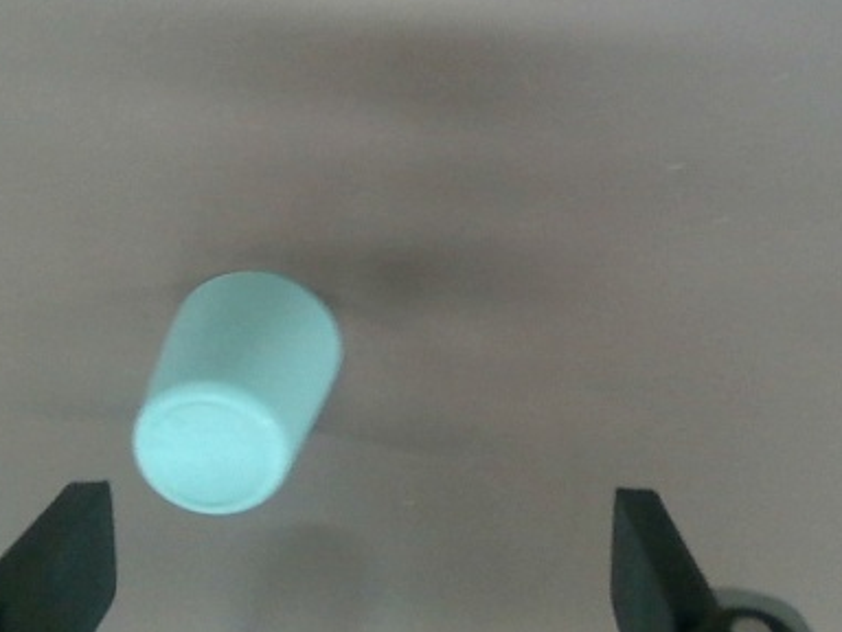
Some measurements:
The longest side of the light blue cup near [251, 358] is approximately 9.7 cm.
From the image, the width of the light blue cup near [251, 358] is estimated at 6.2 cm.
